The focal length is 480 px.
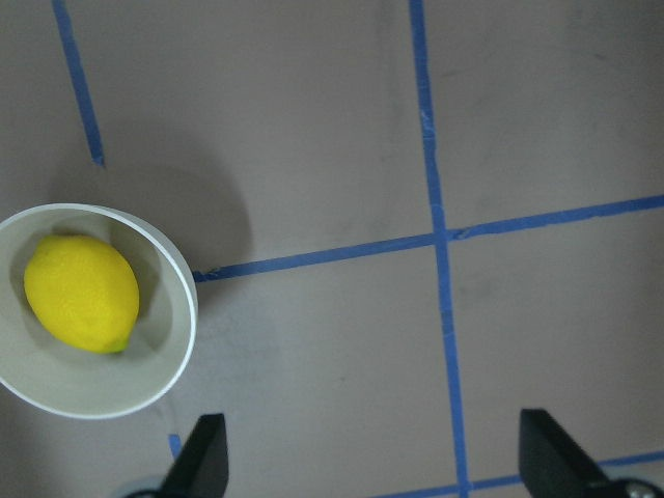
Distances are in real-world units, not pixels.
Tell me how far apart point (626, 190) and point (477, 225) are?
0.117 meters

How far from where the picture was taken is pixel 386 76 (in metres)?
0.346

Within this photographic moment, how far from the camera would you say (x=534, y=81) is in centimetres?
35.0

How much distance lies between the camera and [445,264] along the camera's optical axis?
1.259 feet

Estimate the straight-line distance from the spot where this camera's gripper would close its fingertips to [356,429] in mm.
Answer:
279

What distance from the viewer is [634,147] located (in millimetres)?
364

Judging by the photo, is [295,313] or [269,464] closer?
[295,313]

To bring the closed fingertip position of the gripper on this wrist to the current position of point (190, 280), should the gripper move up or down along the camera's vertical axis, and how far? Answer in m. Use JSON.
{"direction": "up", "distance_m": 0.037}

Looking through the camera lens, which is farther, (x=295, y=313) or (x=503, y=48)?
(x=295, y=313)

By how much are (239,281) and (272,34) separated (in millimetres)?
184

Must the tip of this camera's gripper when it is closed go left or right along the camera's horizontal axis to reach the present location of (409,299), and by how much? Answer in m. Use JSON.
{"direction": "right", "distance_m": 0.049}

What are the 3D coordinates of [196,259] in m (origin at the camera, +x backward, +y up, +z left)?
(-0.378, -0.008, 0.108)

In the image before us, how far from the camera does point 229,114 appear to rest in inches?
13.78

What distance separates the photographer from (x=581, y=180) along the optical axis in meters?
0.369

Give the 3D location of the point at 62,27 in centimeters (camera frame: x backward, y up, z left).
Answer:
(-33.2, 15.3, 18.8)

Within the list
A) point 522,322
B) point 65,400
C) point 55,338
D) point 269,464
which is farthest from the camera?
point 269,464

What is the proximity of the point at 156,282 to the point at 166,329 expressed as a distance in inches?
1.60

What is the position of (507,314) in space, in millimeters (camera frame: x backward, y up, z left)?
(-396, -54, -143)

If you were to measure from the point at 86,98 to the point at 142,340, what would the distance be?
190mm

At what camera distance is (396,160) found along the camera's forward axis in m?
0.362

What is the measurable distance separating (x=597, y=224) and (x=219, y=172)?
295mm

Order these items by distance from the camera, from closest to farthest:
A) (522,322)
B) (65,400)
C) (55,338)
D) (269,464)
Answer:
(65,400) < (55,338) < (522,322) < (269,464)

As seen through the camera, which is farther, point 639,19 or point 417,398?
point 417,398

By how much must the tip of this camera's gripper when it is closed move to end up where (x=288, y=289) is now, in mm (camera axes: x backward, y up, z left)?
(-226, 25, 48)

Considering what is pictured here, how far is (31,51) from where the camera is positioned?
0.335 m

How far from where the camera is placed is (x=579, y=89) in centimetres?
35.2

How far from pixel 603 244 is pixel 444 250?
5.00 inches
